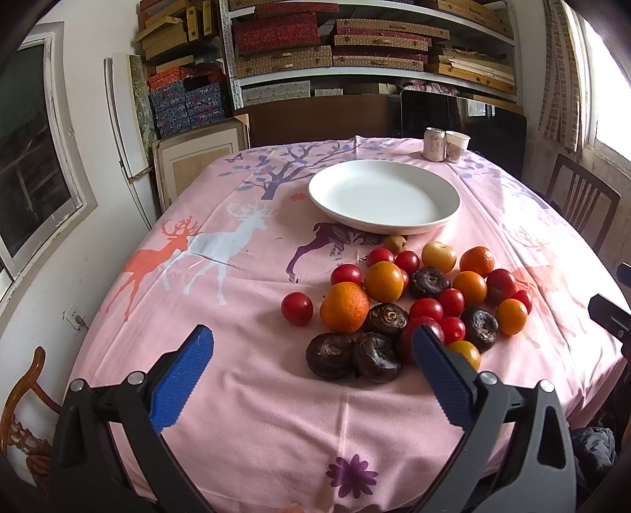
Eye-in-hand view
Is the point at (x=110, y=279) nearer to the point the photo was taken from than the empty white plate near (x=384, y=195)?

No

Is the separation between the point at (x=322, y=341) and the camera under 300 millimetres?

Yes

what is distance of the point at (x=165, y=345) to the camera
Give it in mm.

Around 203 millimetres

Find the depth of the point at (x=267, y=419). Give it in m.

Around 0.152 metres

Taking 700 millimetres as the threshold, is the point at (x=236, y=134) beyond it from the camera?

Yes

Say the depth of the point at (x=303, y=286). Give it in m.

Around 0.270 metres

